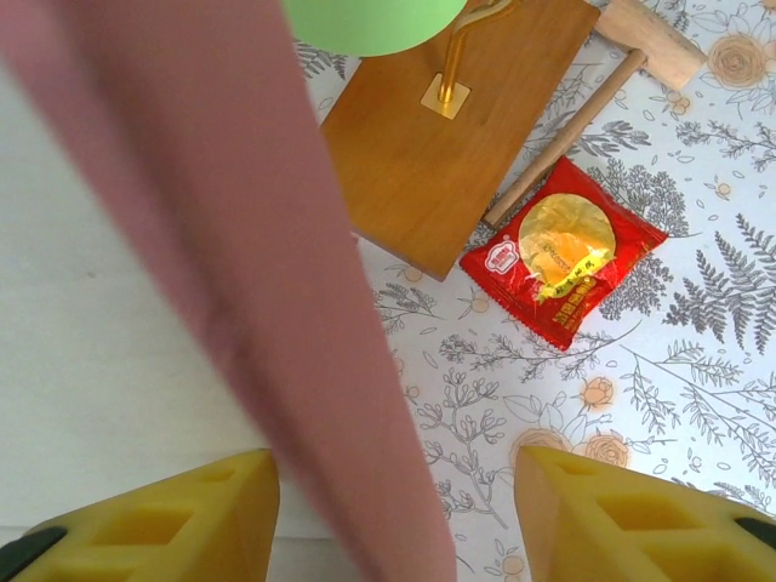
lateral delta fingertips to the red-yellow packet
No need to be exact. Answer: right: 11 centimetres
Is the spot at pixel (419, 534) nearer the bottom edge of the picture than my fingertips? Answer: yes
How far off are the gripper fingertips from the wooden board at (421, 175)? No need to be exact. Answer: 24 centimetres
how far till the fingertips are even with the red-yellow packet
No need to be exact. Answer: 21 centimetres
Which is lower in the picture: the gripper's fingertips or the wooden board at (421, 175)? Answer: the gripper's fingertips
